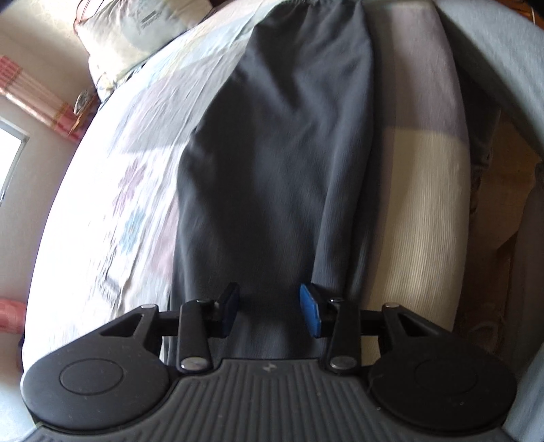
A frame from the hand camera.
Operator: If I'm looking through this camera, how far away is the surface at (327, 171)? Measure in meters. Leave out the unit.
Robot: 0.178
Operator: If I'm looking through this camera, how far away is the surface at (436, 264)? Measure in meters. Leave out the unit.
Robot: 0.127
Operator: If I'm looking through this camera, how far away is the surface at (263, 40)? Measure in meters. Leave out the unit.
Robot: 0.273
Operator: If I'm looking through this camera, how far away is the surface at (268, 249)? Measure in meters. Leave out the unit.
Robot: 0.174
Operator: If I'm looking through this camera, how far away is the surface at (160, 260)? Measure in meters. Leave out the unit.
Robot: 0.259
Operator: If I'm looking through this camera, how far away is the surface at (161, 228)? Measure in meters. Leave out the unit.
Robot: 0.279
